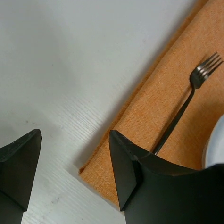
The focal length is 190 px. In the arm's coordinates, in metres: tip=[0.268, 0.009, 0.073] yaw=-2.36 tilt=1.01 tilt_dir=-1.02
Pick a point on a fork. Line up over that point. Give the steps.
Fork: pixel (199, 78)
Going straight down, the gripper lands at: (59, 131)
Offset right in the picture ≈ 0.203 m
Offset up in the picture ≈ 0.076 m
Picture right, in the arm's axes = (cos(yaw), sin(yaw)) = (cos(-2.36), sin(-2.36)) = (-0.710, -0.704)
Picture up, in the arm's axes = (-sin(yaw), cos(yaw)) = (0.704, -0.710)
Move = offset right * picture right + offset up * picture up = 0.203 * (-0.710, -0.704) + 0.076 * (0.704, -0.710) = (-0.091, -0.197) m
Goal = tip + move = (0.268, 0.009) + (-0.091, -0.197) = (0.177, -0.188) m
Length of the move = sqrt((-0.091)^2 + (-0.197)^2) = 0.217 m
Lined up already (within 0.02 m)? 0.217 >= 0.02, so no
